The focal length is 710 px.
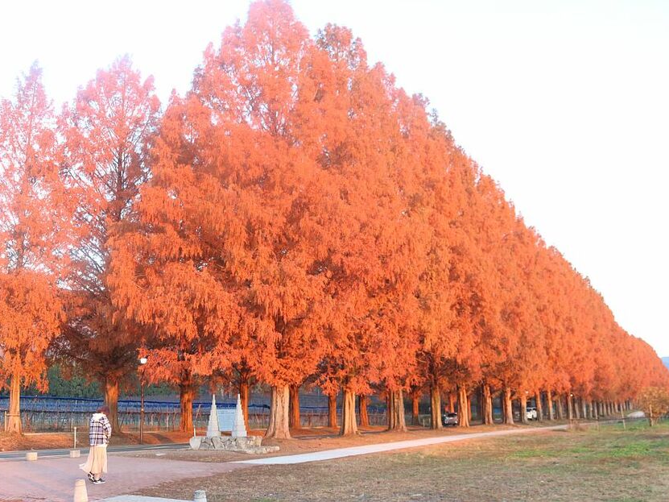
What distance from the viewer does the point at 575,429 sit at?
4731 cm

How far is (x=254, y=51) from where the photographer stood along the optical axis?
30856 millimetres

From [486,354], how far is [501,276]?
5.42 meters

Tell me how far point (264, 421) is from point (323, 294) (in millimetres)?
36546

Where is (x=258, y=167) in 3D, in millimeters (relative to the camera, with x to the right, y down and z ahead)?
(-2975, -3260, 27803)

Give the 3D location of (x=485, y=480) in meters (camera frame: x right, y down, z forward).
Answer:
(3.36, 5.09, 15.79)

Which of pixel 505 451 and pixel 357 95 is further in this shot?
pixel 357 95

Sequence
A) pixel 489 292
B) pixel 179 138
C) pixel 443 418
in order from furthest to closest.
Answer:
pixel 443 418 → pixel 489 292 → pixel 179 138

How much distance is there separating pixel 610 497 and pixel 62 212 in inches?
1052

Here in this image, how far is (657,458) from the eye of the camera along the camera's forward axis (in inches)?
840

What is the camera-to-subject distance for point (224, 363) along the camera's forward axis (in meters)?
26.1

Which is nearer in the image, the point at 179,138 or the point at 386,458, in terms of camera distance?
the point at 386,458

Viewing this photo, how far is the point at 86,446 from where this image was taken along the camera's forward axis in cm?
2997

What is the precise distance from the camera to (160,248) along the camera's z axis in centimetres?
2782

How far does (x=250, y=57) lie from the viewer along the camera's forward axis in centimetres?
3073

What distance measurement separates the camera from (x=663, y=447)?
26.4 meters

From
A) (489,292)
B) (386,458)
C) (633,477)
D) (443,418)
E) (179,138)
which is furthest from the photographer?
(443,418)

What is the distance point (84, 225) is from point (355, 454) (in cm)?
1713

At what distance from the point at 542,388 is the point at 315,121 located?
44.8m

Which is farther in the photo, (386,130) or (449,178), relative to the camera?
(449,178)

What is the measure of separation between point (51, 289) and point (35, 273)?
3.09 ft

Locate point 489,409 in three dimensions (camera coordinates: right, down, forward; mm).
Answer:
(12727, 12986, 58259)

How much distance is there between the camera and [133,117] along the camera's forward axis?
35246 millimetres
